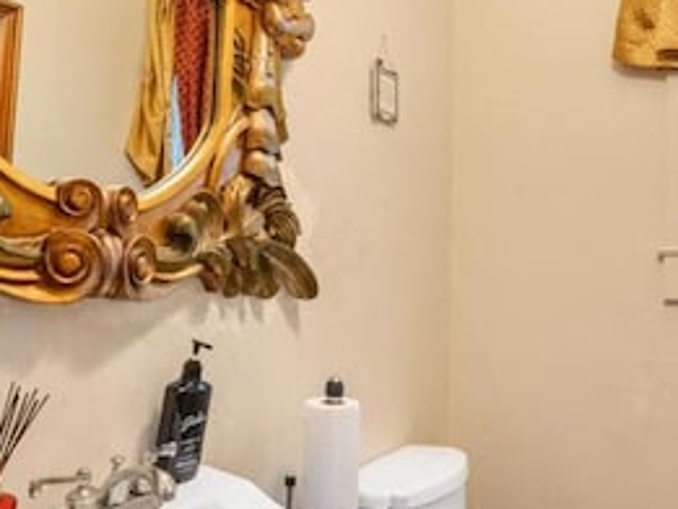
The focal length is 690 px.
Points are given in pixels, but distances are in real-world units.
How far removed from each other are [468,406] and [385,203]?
705 mm

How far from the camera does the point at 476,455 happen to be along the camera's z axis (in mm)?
2037

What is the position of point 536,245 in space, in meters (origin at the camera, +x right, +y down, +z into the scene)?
(0.56, -0.02, 1.97)

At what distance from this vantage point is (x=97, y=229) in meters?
1.01

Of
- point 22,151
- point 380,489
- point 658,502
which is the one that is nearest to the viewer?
point 22,151

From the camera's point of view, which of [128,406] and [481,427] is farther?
[481,427]

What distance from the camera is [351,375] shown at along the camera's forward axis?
1.61 m

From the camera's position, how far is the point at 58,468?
3.21 ft

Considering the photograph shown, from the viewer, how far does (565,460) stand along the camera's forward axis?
1912 mm

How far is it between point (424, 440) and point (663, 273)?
2.55ft

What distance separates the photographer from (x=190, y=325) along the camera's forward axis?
1.19 metres

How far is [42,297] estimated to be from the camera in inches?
36.8

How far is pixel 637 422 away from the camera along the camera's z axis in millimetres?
1821

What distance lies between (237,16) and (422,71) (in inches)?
30.7

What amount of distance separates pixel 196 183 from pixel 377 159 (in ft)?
2.13

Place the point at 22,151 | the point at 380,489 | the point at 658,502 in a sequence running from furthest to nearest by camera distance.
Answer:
the point at 658,502, the point at 380,489, the point at 22,151

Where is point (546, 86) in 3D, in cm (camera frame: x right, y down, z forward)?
(58, -47, 196)

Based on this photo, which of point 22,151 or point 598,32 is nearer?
point 22,151

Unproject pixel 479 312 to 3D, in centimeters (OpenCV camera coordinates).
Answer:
(42, 17, 206)

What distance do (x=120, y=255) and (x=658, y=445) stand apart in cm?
147

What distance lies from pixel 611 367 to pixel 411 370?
0.53 m

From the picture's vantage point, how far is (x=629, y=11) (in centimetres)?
182

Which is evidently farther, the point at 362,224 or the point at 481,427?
the point at 481,427
